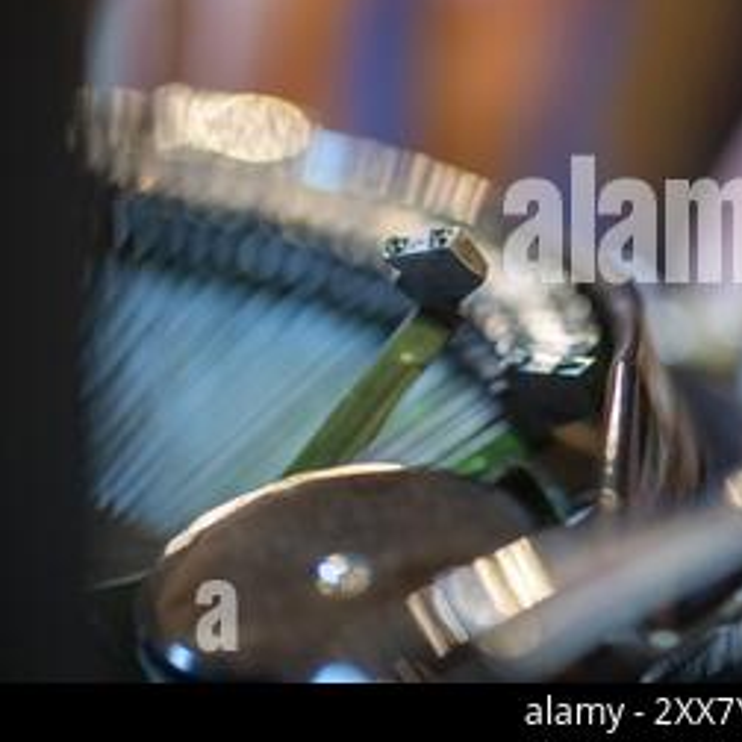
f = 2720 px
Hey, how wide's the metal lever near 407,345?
Roughly 0.5cm.
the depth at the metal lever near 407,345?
Roughly 31.4cm.
